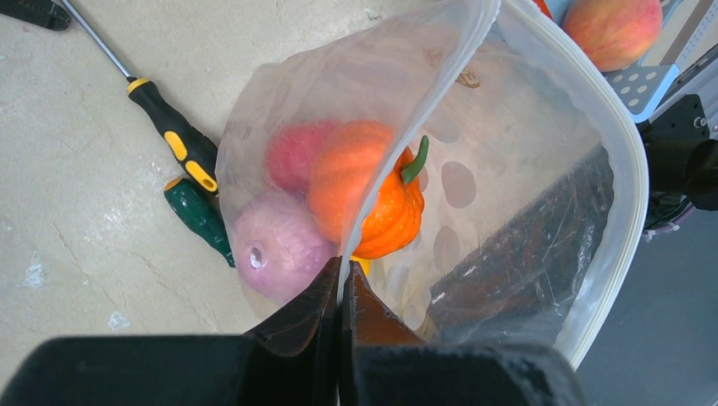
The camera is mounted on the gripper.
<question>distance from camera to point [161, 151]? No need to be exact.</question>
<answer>11 in</answer>
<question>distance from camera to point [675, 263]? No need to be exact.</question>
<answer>20 in</answer>
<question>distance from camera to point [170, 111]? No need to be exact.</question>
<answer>11 in</answer>
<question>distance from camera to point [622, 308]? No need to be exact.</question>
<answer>19 in</answer>
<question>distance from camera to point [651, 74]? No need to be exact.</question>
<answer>13 in</answer>
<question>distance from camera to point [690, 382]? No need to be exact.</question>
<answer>23 in</answer>
